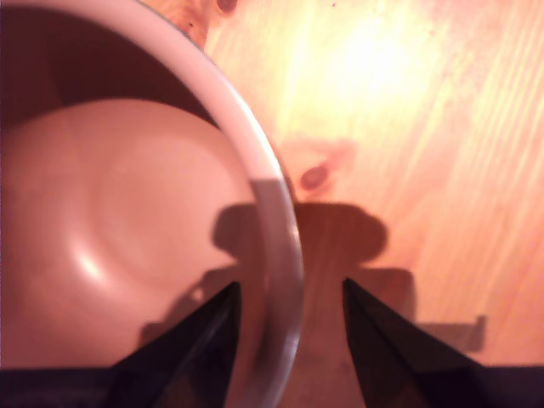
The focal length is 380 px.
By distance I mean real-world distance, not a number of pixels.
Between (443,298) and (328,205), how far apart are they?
3.42 inches

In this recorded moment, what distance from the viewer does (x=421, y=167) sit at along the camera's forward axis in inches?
8.69

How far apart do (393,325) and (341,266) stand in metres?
0.139

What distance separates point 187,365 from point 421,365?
49 mm

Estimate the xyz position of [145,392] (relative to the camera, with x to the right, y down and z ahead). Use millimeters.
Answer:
(-22, 32, 65)

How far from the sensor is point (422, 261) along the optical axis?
0.746 ft

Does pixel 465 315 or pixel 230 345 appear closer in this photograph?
pixel 230 345

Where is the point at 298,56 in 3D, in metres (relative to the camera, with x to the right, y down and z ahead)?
(0.014, -0.085, 0.225)

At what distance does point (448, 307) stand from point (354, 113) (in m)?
0.127

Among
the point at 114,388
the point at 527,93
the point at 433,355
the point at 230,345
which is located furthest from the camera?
the point at 527,93

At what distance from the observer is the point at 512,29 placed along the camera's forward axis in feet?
0.669

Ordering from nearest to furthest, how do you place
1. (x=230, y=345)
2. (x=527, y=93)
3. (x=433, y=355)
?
(x=433, y=355) → (x=230, y=345) → (x=527, y=93)

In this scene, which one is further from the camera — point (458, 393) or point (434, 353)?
point (434, 353)

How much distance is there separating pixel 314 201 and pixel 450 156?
0.262ft

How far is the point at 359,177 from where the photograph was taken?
0.745 feet

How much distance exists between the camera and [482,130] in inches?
8.38

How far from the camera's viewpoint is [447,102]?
0.214 m

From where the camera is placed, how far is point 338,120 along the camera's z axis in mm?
225

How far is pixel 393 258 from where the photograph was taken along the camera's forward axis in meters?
0.230

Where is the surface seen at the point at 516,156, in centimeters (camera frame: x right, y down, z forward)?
(13.2, -2.5, 21.2)

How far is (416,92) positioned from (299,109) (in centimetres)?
6.6

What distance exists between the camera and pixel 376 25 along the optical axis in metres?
0.216

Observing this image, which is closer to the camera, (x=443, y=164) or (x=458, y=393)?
(x=458, y=393)
